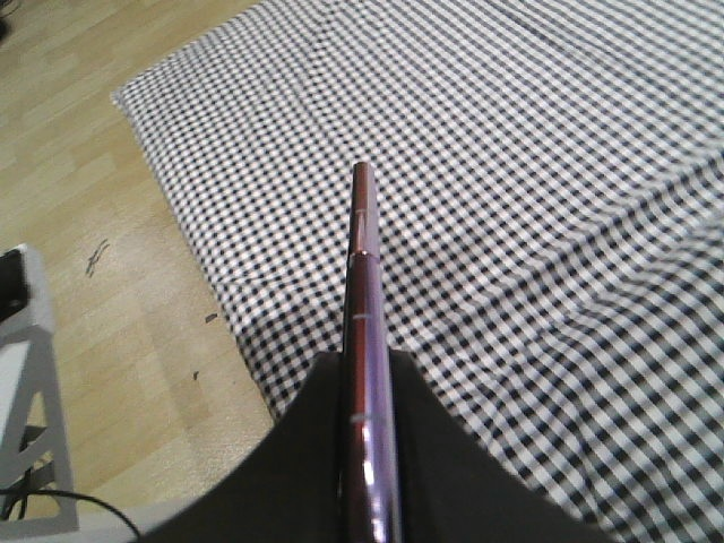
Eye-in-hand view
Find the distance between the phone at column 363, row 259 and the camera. Maybe 161 mm.
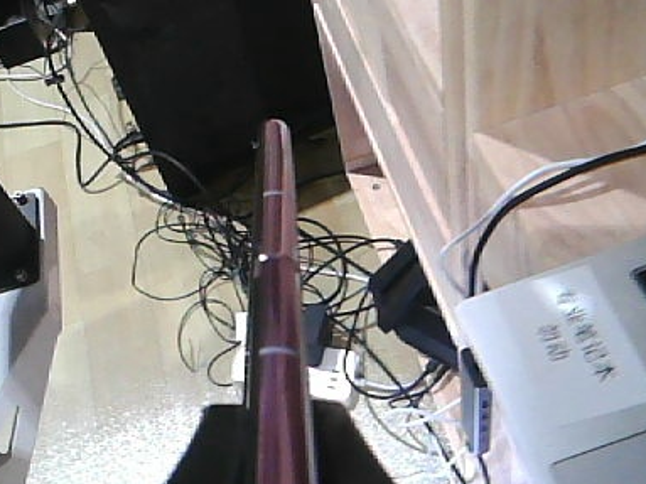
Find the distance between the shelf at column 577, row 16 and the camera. Maybe 475 mm.
